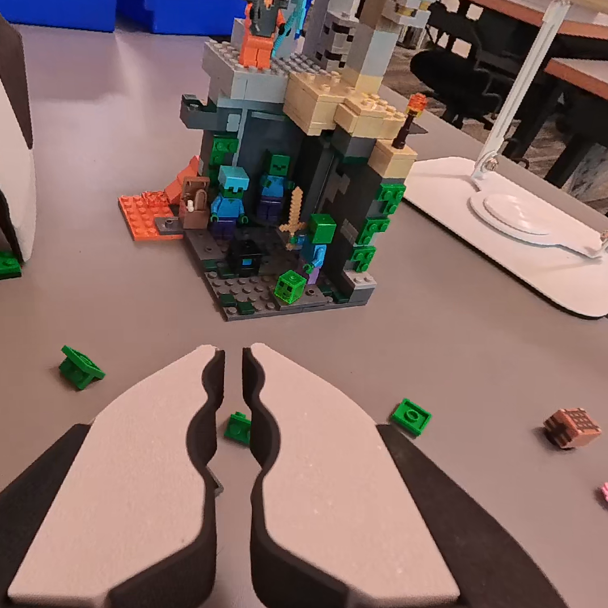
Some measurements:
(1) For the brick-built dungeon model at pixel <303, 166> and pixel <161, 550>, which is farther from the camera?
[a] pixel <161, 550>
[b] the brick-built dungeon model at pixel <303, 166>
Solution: [b] the brick-built dungeon model at pixel <303, 166>
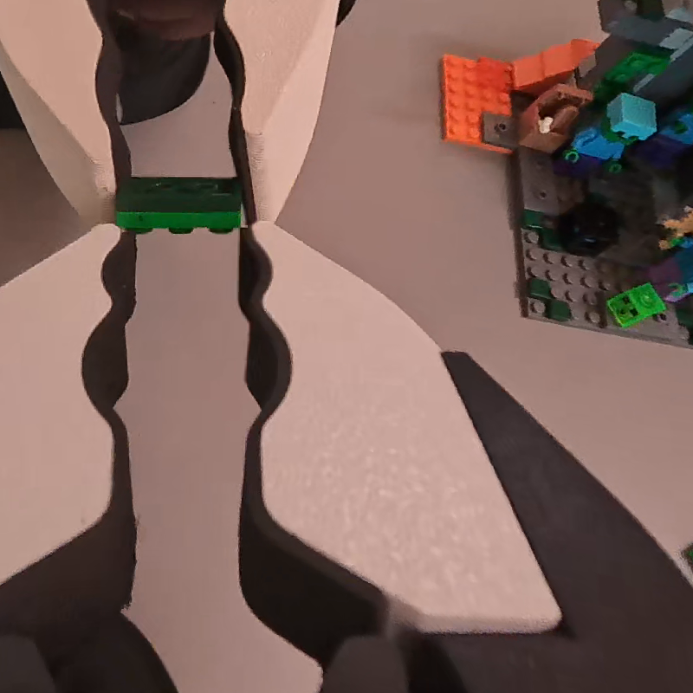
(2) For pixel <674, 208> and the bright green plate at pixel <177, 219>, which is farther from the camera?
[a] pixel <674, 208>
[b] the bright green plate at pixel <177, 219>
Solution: [a] pixel <674, 208>
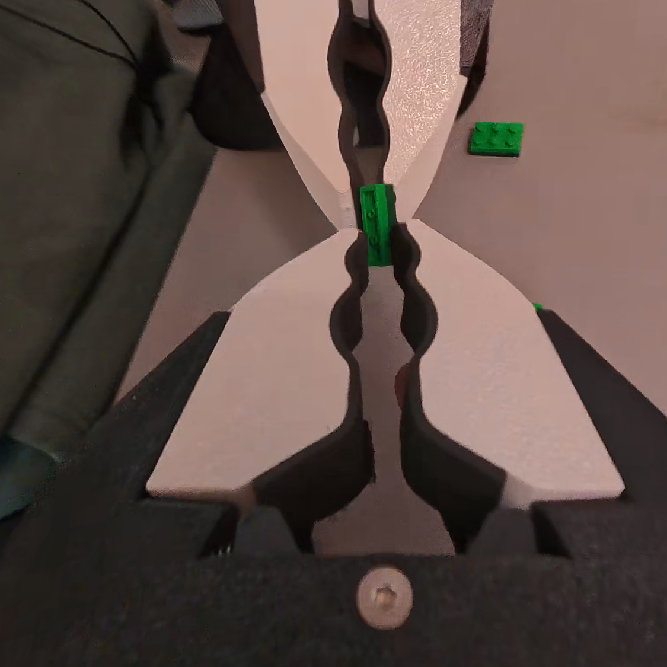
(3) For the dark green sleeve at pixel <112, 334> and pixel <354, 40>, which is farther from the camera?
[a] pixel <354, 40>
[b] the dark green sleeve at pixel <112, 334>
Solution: [b] the dark green sleeve at pixel <112, 334>
